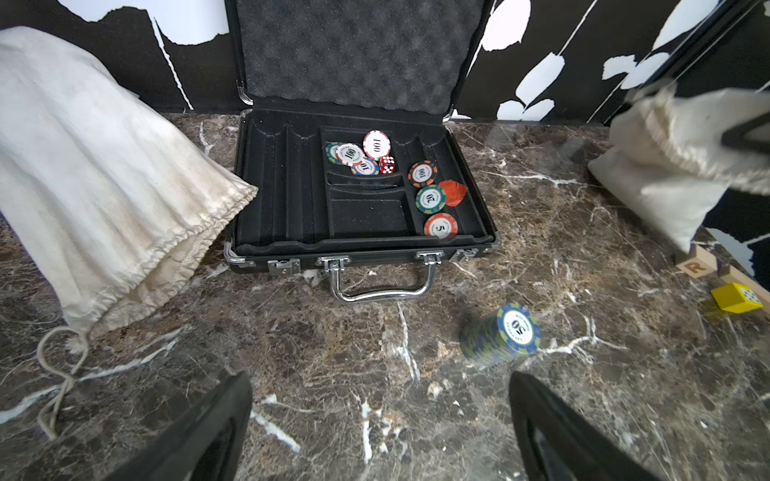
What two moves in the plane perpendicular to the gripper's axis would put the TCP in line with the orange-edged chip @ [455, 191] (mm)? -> right: 108 millimeters / down: 32 millimeters
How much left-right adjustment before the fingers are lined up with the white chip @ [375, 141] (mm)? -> left: 4 millimeters
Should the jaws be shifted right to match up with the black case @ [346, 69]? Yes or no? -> no
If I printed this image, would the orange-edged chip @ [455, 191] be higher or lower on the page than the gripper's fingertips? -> higher
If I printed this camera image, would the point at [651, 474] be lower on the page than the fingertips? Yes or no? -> yes
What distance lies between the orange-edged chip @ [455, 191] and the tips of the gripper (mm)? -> around 318 millimeters
